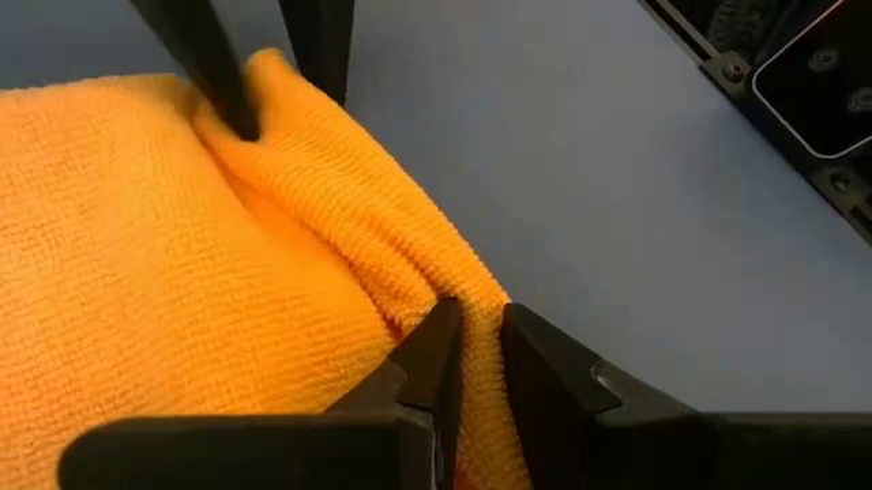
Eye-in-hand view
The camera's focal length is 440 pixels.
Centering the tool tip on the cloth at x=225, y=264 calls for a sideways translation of 61 mm to the left.
